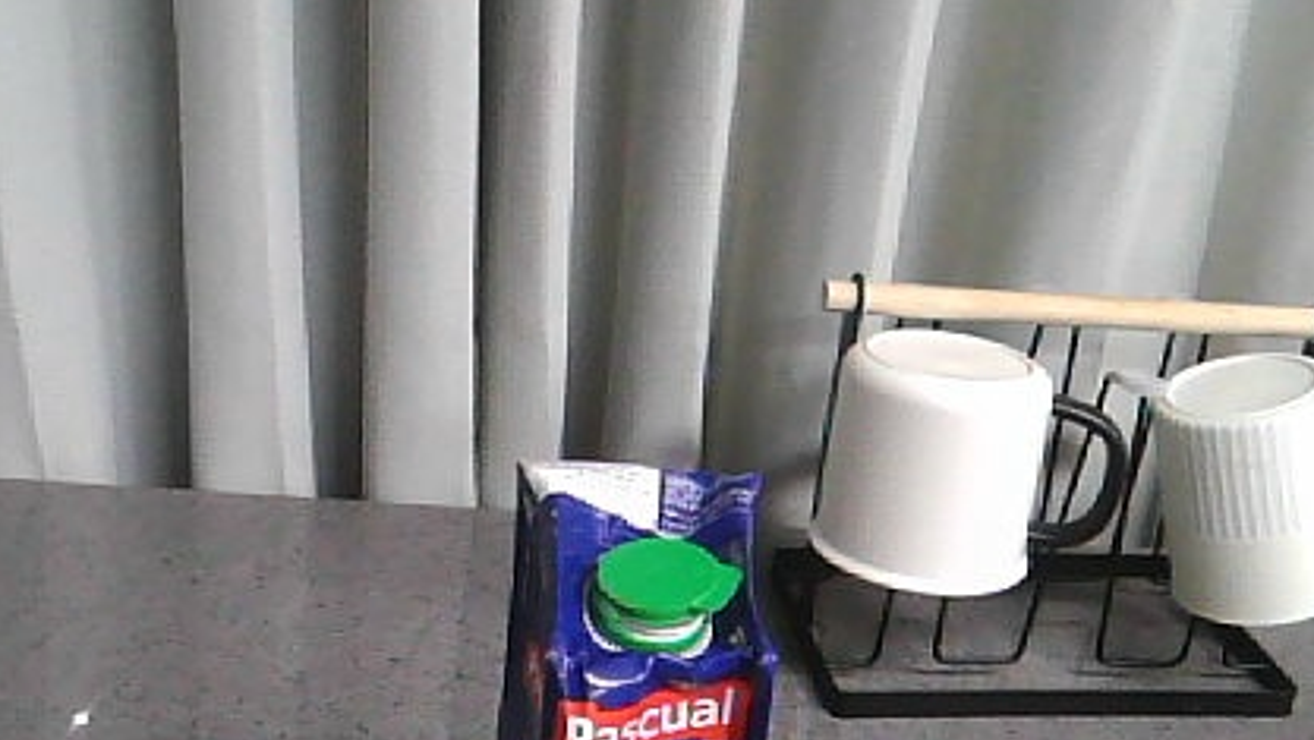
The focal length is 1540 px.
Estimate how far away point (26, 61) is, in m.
0.685
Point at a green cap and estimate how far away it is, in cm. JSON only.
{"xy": [663, 587], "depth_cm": 37.2}
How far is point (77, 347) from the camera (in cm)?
75.3
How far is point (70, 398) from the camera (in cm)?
76.1
